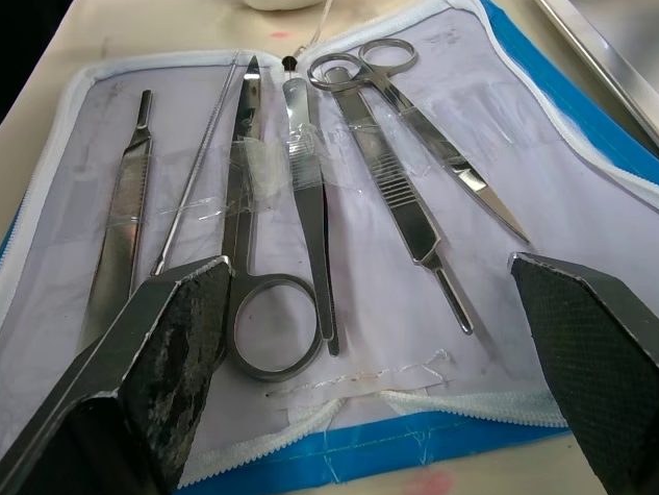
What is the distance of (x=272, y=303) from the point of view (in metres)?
0.102

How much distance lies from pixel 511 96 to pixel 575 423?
11.6 cm

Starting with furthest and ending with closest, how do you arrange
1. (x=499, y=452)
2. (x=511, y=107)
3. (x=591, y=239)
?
(x=511, y=107) > (x=591, y=239) > (x=499, y=452)

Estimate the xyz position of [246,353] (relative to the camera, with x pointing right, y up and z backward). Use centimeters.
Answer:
(-1.9, -2.5, -9.5)

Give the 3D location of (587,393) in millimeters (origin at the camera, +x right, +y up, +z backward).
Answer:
(44, -25, -70)

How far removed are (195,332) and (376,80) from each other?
120 millimetres

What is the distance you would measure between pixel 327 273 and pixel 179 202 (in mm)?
52

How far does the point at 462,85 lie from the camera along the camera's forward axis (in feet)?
0.510

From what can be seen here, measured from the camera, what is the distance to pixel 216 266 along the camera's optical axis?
0.093m

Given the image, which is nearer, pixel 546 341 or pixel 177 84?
pixel 546 341

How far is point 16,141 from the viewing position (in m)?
0.149

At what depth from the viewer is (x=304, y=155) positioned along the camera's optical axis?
0.441ft

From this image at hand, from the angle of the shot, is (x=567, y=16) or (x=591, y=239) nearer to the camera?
(x=591, y=239)

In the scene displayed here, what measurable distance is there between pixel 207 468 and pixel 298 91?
131 mm

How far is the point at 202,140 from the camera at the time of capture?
14.1cm

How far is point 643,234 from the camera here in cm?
10.4

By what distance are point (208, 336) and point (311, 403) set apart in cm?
2.6

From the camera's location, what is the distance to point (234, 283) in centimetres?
10.4

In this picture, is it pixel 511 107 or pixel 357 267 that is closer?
pixel 357 267

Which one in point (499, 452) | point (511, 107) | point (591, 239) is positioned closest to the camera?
point (499, 452)

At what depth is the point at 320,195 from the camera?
11.9 centimetres

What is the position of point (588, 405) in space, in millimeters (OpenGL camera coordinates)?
(44, -27, -69)

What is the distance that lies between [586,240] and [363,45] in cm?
12.3
